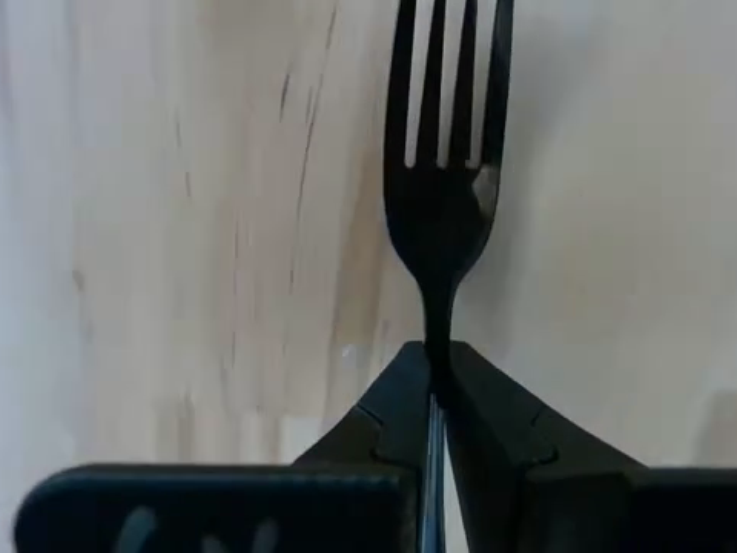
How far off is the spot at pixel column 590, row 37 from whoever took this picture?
Around 0.094 m.
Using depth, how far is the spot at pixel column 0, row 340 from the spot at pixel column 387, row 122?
Around 0.098 m.
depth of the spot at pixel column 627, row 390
Around 0.113 m.
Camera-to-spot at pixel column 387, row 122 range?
Around 0.093 m.
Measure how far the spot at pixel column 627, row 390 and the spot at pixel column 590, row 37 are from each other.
Around 0.077 m.
